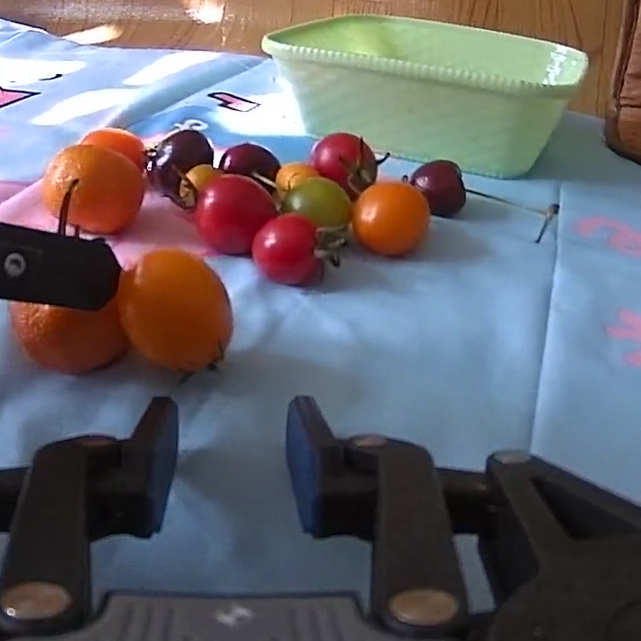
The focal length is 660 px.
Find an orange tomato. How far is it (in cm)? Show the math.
Pixel: (388, 214)
Edge pixels: (352, 218), (430, 218)
Apparent size = 430 - 352 = 78 px
Physical size ~ 3.0 cm
Distance from the camera = focal length * physical size / apparent size = 660 * 3.0 / 78 = 25.4 cm
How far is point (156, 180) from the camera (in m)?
0.29
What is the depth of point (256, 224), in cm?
24.3
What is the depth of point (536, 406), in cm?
17.1
